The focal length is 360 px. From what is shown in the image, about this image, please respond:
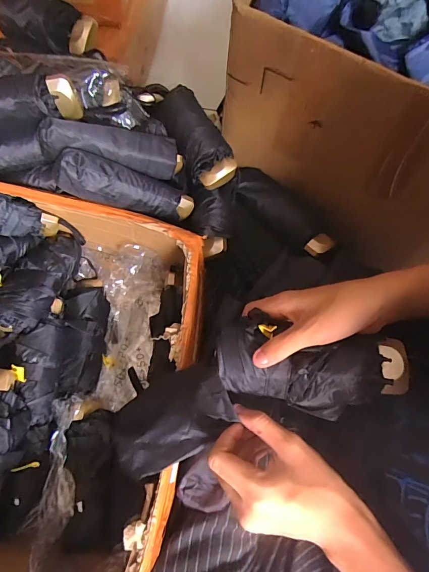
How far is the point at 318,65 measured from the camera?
14.29 inches

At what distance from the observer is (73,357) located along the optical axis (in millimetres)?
504

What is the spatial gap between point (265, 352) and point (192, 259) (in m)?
0.164

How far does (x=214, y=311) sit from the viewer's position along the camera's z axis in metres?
0.487

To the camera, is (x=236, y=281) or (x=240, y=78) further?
(x=236, y=281)

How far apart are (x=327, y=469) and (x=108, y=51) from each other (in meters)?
0.677

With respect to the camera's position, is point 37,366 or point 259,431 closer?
point 259,431

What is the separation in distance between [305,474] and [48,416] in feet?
1.118

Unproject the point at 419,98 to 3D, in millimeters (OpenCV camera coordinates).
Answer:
(192, -176, 335)

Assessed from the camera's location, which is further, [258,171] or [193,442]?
[258,171]

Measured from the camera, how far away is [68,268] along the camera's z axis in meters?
0.514

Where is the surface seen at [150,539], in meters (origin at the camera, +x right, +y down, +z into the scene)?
(-0.057, 0.226, 0.318)

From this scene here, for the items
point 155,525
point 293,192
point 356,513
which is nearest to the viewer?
point 356,513

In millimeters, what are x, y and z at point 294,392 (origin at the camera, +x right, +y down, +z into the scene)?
(70, 93, 312)

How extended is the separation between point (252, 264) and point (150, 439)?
10.59 inches

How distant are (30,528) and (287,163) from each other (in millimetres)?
547

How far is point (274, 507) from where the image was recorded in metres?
0.255

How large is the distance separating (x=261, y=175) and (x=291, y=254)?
123mm

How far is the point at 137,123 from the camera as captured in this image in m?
0.530

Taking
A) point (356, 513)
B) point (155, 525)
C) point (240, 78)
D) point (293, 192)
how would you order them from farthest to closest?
point (293, 192) → point (240, 78) → point (155, 525) → point (356, 513)

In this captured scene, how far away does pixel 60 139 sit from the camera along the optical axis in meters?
0.410

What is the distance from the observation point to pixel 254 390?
32.1cm

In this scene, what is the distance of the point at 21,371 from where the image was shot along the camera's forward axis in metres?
0.444
